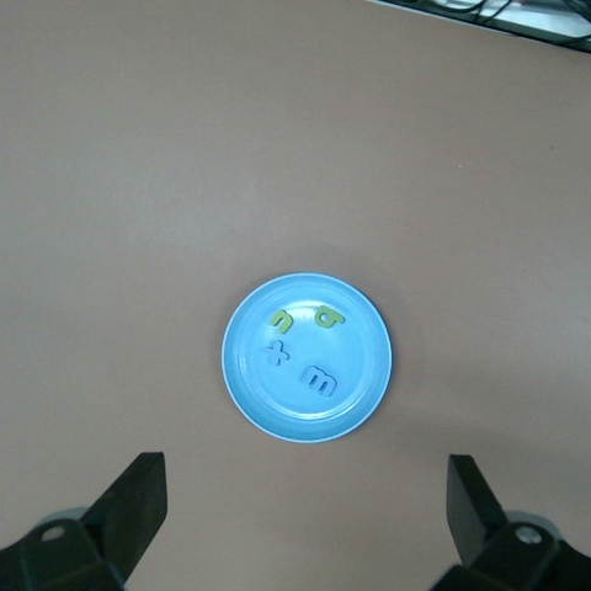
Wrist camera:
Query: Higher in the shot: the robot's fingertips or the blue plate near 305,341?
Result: The blue plate near 305,341
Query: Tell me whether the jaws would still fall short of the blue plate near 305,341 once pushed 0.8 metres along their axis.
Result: No
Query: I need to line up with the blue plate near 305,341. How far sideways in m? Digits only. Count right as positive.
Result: -0.027
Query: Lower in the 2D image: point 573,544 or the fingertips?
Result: Point 573,544
